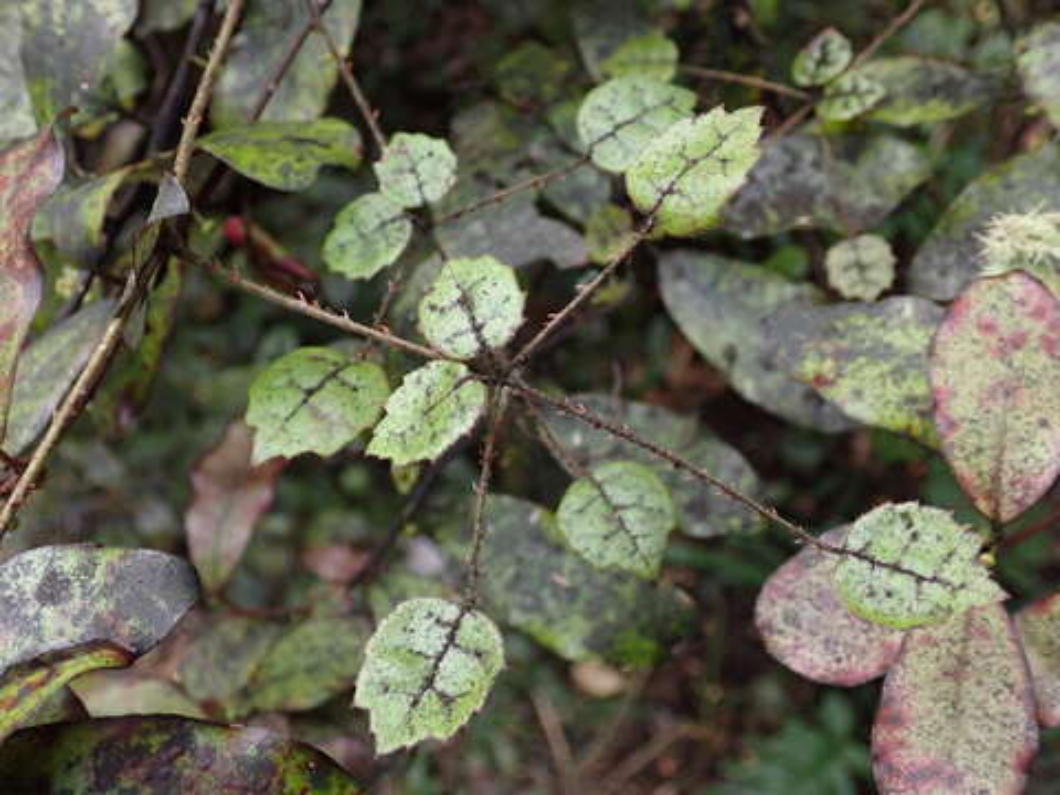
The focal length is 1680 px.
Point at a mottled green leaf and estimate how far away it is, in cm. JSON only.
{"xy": [740, 330], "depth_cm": 29.3}
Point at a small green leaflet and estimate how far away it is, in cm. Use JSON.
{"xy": [913, 568], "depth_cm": 22.2}
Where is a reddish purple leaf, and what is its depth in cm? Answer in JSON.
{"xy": [228, 504], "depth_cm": 30.2}
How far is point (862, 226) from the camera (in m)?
0.29
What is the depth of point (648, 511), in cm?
24.9
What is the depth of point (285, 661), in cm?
29.5
